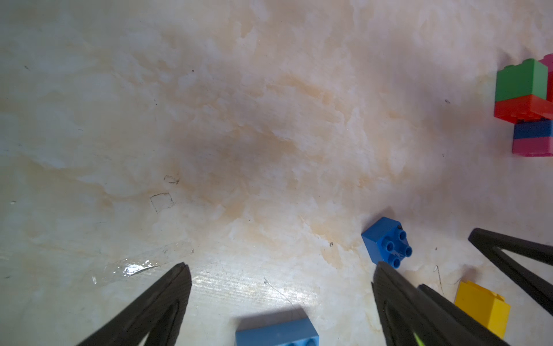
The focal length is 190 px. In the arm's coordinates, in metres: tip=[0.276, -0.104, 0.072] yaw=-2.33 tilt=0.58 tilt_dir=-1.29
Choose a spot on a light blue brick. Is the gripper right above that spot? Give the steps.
Light blue brick: pixel (277, 332)
Spot straight below the gripper: (254, 235)
Error right in the picture ≈ 0.018 m
Error up in the picture ≈ -0.071 m
Picture right, in the arm's axes = (cos(yaw), sin(yaw)) = (cos(-2.33), sin(-2.33)) = (-0.688, -0.725)
Picture up, in the arm's axes = (-sin(yaw), cos(yaw)) = (0.725, -0.688)
Move = error right × picture right + error up × picture up = 0.018 × (-0.688, -0.725) + (-0.071) × (0.725, -0.688) = (-0.064, 0.036) m
New position = tip + move = (0.276, -0.104) + (-0.064, 0.036) = (0.212, -0.068) m
Length of the move = √((-0.064)² + 0.036²) = 0.073 m
Lined up (within 0.02 m)? 0.073 ≥ 0.02, so no
